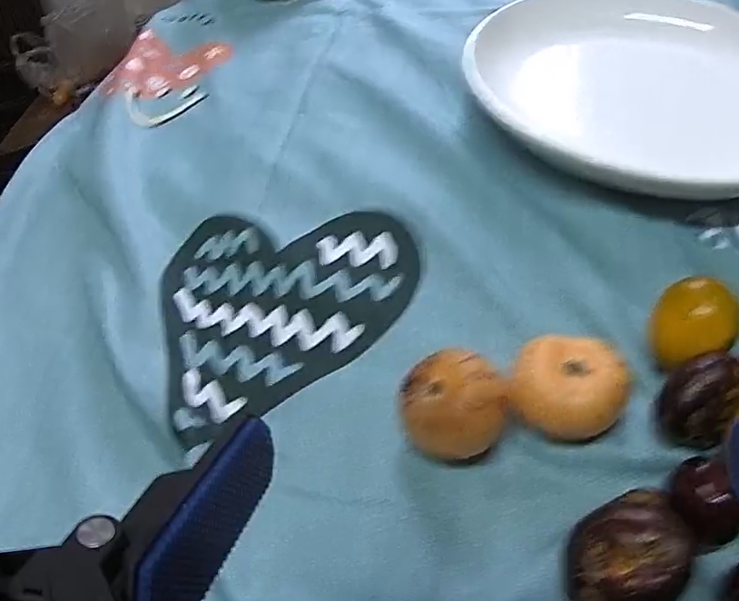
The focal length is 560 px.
Of the spot at pixel (176, 42) and the spot at pixel (412, 39), is the latter farther from the camera? Yes or no?

No

Say the depth of the spot at pixel (553, 195). Round it. Use a full sentence.

The scene depth at the spot at pixel (553, 195) is 28 cm.

Is the spot at pixel (729, 150) less than 40 cm from the camera? Yes or no?

Yes

